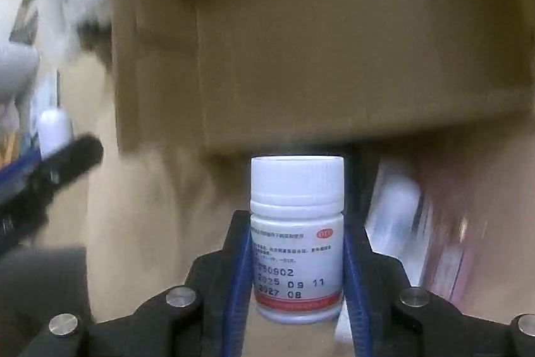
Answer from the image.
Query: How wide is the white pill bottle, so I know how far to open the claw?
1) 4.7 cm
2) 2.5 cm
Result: 2
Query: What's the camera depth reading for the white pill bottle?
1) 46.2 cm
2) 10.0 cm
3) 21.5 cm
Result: 2
